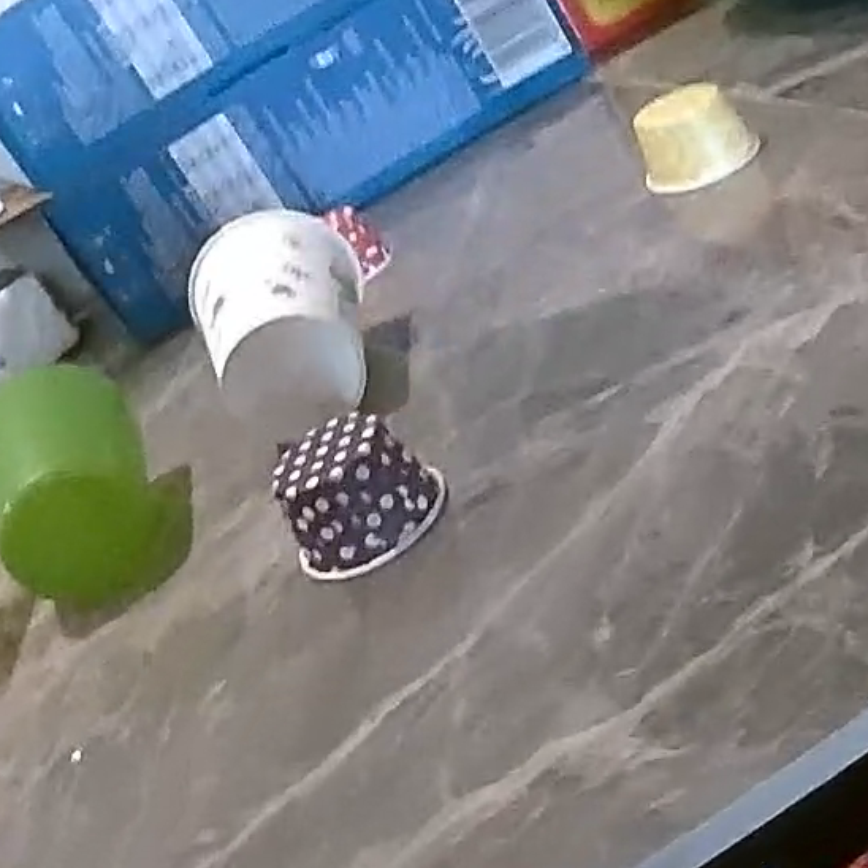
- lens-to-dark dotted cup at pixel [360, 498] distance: 32 centimeters
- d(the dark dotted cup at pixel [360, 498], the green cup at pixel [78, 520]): 12 centimeters
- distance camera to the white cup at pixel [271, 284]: 40 centimeters
